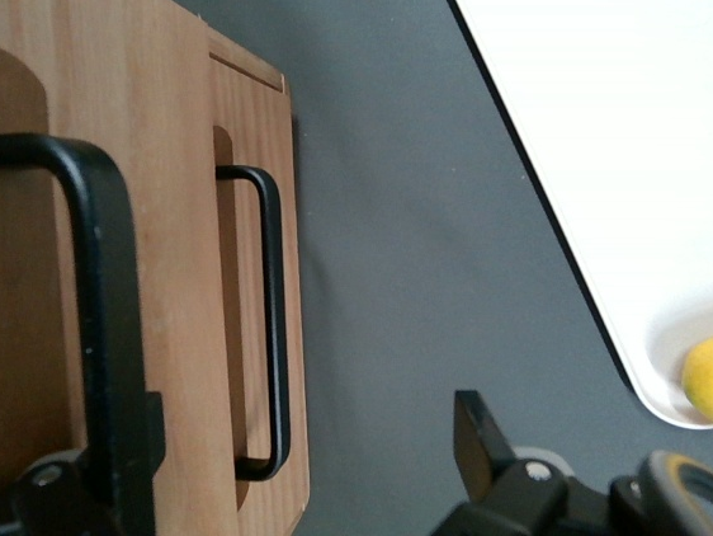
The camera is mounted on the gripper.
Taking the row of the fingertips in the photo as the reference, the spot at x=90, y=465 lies below it.
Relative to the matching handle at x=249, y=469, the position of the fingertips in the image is higher.
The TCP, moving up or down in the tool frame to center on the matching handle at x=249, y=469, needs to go 3.5 inches down.
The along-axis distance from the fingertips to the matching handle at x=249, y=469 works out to 3.8 inches.
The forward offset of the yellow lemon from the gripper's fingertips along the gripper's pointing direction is 4.9 inches.
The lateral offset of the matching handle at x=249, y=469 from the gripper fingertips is 1.5 inches left.
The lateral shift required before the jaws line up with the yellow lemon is 8.9 inches right.
